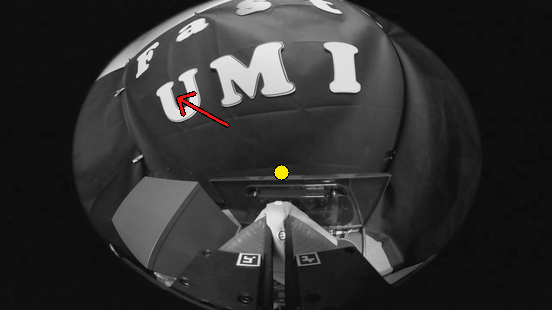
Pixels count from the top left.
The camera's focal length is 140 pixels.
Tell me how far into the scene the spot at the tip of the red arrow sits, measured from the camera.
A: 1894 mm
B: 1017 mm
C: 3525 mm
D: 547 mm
D: 547 mm
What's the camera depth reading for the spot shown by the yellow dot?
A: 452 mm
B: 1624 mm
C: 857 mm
C: 857 mm
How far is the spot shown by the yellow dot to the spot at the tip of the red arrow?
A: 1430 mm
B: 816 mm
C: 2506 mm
B: 816 mm
